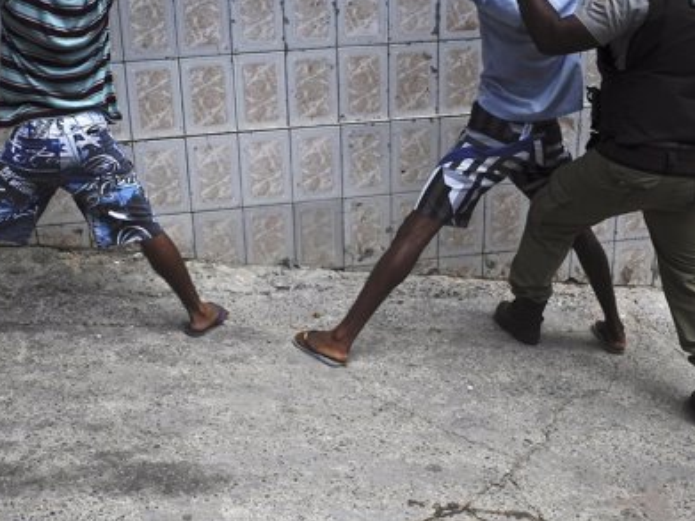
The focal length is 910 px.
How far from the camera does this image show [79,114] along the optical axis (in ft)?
10.8

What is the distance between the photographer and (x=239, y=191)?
14.3ft

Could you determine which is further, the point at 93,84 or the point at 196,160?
the point at 196,160

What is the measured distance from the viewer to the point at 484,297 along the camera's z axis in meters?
4.55

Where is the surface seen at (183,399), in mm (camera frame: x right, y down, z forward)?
(-582, 495, 3200)

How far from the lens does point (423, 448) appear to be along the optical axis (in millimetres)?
3062

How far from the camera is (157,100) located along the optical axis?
4102 millimetres

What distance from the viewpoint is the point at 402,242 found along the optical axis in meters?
3.60

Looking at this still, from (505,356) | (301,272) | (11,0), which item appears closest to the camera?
(11,0)

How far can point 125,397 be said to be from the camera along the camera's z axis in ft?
10.4

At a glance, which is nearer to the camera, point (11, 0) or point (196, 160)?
point (11, 0)

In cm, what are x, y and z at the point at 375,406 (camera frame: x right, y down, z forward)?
(10, 53, 331)

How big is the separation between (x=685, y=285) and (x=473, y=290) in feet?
4.43

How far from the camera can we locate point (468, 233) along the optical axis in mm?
4750

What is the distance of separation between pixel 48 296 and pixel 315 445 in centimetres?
159

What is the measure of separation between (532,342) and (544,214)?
0.67m

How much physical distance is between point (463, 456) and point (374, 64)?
6.73 ft

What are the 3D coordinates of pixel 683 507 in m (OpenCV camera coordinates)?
(1.03, 0.77, 2.95)

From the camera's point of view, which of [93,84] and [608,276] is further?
[608,276]

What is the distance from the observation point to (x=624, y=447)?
3.28 metres

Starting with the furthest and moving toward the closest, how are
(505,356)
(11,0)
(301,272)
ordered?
1. (301,272)
2. (505,356)
3. (11,0)

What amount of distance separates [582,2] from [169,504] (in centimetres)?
318

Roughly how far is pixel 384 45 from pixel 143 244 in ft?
5.21
